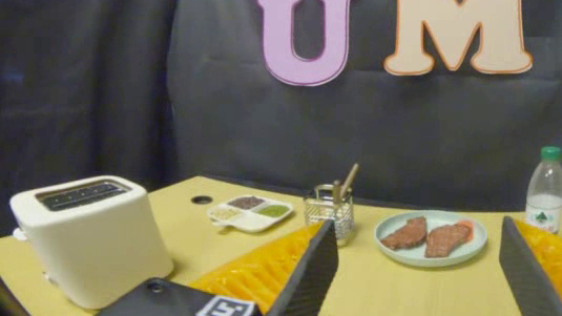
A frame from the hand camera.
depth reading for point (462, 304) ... 421 mm
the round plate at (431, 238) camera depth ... 595 mm
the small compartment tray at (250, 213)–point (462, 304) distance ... 526 mm
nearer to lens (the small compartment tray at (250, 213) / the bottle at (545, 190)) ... The bottle
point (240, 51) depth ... 1060 mm
